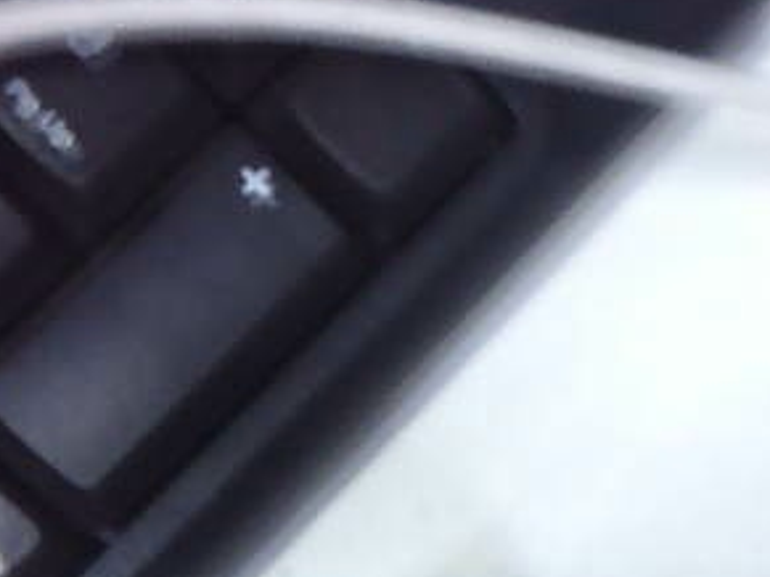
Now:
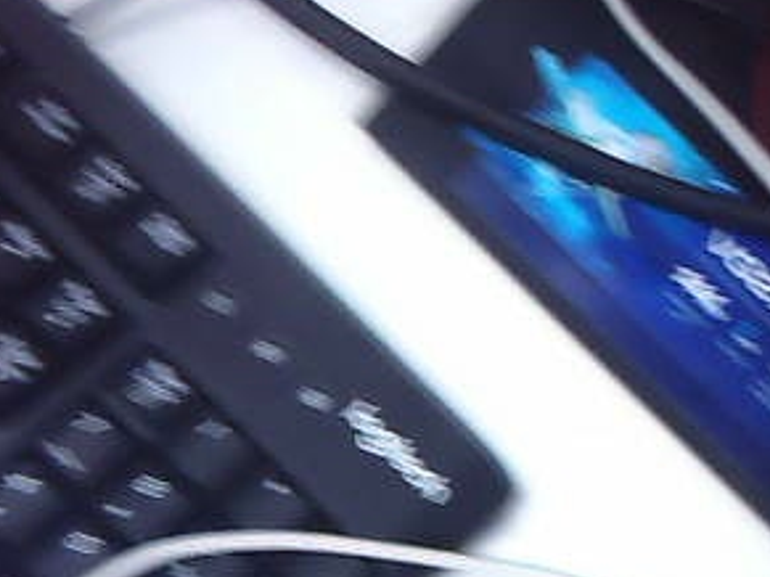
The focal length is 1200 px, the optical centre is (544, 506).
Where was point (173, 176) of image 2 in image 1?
out of view
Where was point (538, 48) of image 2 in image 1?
out of view
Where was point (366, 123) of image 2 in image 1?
out of view
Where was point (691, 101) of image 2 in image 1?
out of view
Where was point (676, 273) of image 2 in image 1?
out of view
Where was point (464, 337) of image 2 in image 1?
out of view
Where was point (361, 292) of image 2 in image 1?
out of view
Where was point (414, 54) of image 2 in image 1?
out of view
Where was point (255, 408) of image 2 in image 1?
out of view
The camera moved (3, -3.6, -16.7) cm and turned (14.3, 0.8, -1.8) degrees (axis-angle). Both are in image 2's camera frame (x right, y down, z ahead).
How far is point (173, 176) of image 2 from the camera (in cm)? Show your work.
Match in image 1: out of view, so can't triangulate
Estimated depth ≈ 29.2 cm
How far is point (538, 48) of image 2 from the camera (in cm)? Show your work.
Match in image 1: out of view, so can't triangulate
Estimated depth ≈ 33.4 cm
